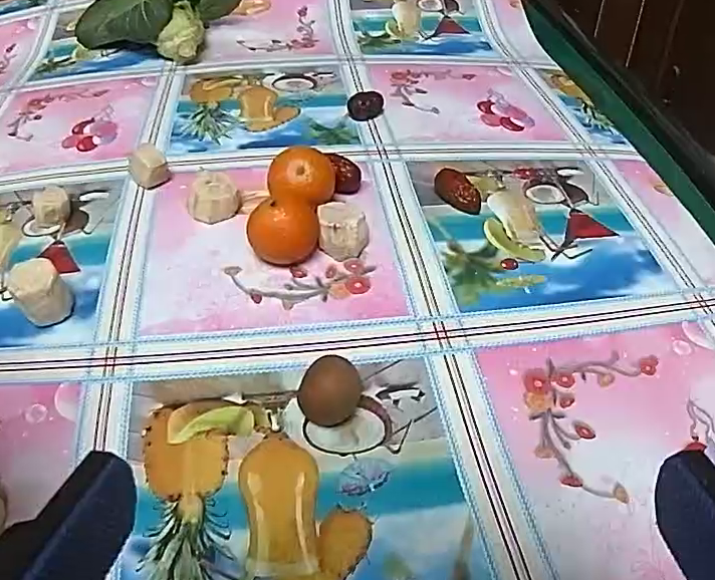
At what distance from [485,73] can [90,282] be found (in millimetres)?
336

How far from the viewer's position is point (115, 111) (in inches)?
15.43

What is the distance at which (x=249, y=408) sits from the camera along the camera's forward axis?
0.749 feet

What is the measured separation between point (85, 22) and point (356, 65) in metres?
0.23

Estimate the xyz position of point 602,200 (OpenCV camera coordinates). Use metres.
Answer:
(0.142, -0.053, 0.340)

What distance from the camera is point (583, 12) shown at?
1.27m

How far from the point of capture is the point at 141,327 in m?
0.25

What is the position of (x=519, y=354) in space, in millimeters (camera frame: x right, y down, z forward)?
(68, 27, 252)

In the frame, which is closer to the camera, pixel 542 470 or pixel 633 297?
pixel 542 470

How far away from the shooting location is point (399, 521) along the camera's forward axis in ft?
0.64

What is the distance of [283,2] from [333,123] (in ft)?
0.69

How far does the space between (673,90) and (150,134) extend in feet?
4.36

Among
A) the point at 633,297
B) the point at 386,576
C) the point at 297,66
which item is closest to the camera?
the point at 386,576

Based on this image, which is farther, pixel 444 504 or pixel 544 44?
pixel 544 44

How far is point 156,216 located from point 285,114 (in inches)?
4.99

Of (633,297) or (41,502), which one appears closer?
(41,502)

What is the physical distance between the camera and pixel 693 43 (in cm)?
120.6

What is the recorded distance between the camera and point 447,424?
22.6cm

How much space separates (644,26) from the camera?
1.22 meters

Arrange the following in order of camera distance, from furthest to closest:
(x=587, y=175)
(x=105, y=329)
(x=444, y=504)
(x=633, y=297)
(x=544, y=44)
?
(x=544, y=44) > (x=587, y=175) > (x=633, y=297) > (x=105, y=329) > (x=444, y=504)

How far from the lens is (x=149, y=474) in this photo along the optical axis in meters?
0.20

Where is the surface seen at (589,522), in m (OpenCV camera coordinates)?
(0.079, 0.081, 0.193)

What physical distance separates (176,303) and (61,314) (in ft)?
0.17
